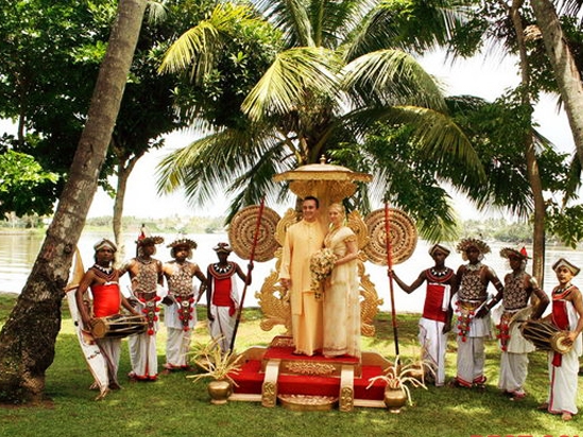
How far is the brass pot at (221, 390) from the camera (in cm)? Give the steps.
Edge pixels: (207, 390), (232, 390)
True span: about 25.4 cm
Span in pixels = 232 - 207 = 25 px
Focal length: about 560 px
Distance from the camera = focal length * true span / span in pixels = 560 * 25.4 / 25 = 569.0 cm
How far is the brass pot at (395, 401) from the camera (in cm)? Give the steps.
Edge pixels: (395, 388), (395, 412)
True span: about 24.6 cm
Span in pixels = 412 - 388 = 24 px
Distance from the camera = focal length * true span / span in pixels = 560 * 24.6 / 24 = 574.0 cm
